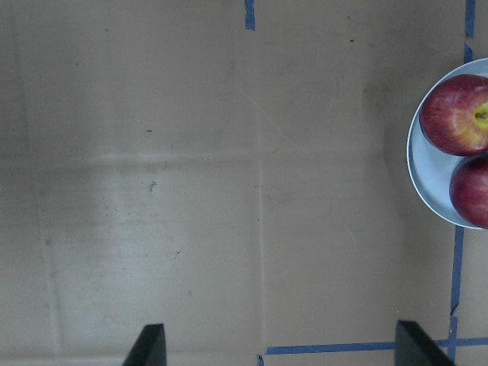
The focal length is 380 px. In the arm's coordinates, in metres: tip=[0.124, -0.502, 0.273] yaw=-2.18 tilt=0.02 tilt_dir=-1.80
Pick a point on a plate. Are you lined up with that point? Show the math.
Plate: at (431, 167)
Where the gripper would land: (257, 223)
Offset right in the picture ≈ 0.195 m
Offset up in the picture ≈ 0.062 m
Picture right, in the arm's axes = (cos(yaw), sin(yaw)) = (cos(-2.18), sin(-2.18)) = (-0.572, -0.820)
Picture up, in the arm's axes = (-sin(yaw), cos(yaw)) = (0.820, -0.572)
Move = offset right * picture right + offset up * picture up = 0.195 * (-0.572, -0.820) + 0.062 * (0.820, -0.572) = (-0.061, -0.195) m
Goal = tip + move = (0.124, -0.502) + (-0.061, -0.195) = (0.063, -0.697) m
Length of the move = sqrt((-0.061)^2 + (-0.195)^2) = 0.204 m
Lined up (within 0.02 m)? 0.204 >= 0.02, so no
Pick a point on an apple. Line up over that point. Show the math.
Apple: at (464, 113)
Where the gripper would land: (257, 223)
Offset right in the picture ≈ 0.191 m
Offset up in the picture ≈ 0.113 m
Picture right, in the arm's axes = (cos(yaw), sin(yaw)) = (cos(-2.18), sin(-2.18)) = (-0.572, -0.820)
Picture up, in the arm's axes = (-sin(yaw), cos(yaw)) = (0.820, -0.572)
Move = offset right * picture right + offset up * picture up = 0.191 * (-0.572, -0.820) + 0.113 * (0.820, -0.572) = (-0.017, -0.221) m
Goal = tip + move = (0.124, -0.502) + (-0.017, -0.221) = (0.107, -0.723) m
Length of the move = sqrt((-0.017)^2 + (-0.221)^2) = 0.222 m
Lined up to begin with (within 0.02 m)? 0.222 >= 0.02, so no
